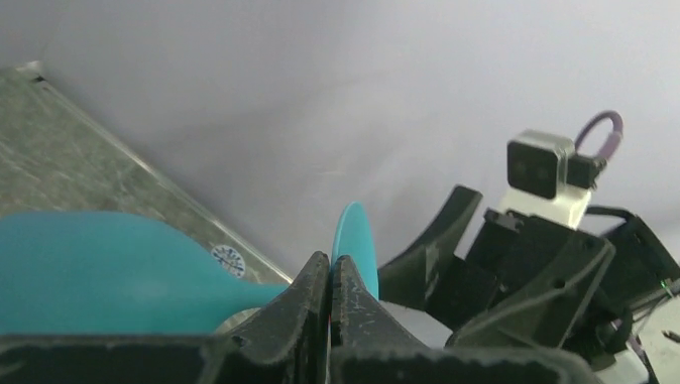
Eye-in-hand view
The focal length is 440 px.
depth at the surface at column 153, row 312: 16.9 centimeters.
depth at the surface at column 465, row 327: 22.5 centimeters.
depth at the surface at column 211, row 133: 73.5 centimeters.
